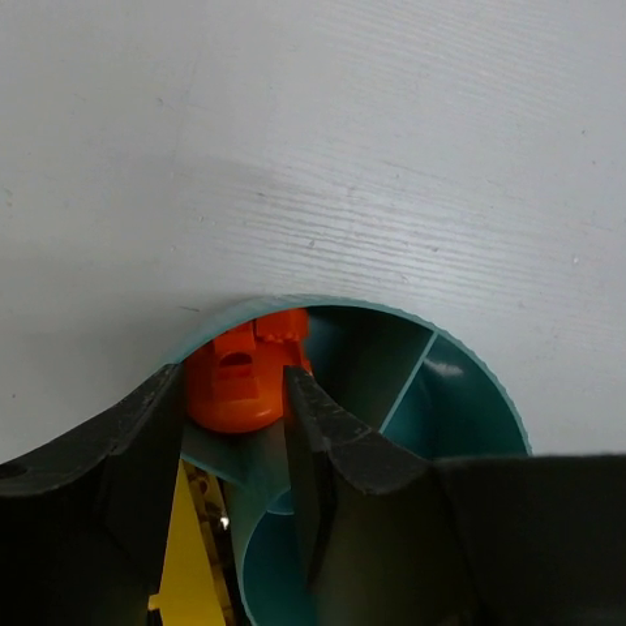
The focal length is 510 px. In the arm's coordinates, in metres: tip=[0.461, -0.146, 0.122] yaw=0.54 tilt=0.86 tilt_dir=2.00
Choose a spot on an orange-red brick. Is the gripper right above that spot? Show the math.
Orange-red brick: pixel (248, 364)
Where the gripper would land: (221, 360)
Offset right in the image: about 0.010 m
Offset up in the image: about -0.001 m
Image right, in the arm's axes = (cos(yaw), sin(yaw)) = (cos(0.54), sin(0.54)) = (0.858, 0.514)
Image up, in the arm's axes = (-sin(yaw), cos(yaw)) = (-0.514, 0.858)
Move = offset right * image right + offset up * image up = 0.010 * (0.858, 0.514) + (-0.001) * (-0.514, 0.858) = (0.009, 0.004) m
Goal = tip + move = (0.461, -0.146) + (0.009, 0.004) = (0.470, -0.142) m
Distance to move = sqrt(0.009^2 + 0.004^2) = 0.010 m
Lined up (within 0.02 m)? 0.010 < 0.02, so yes
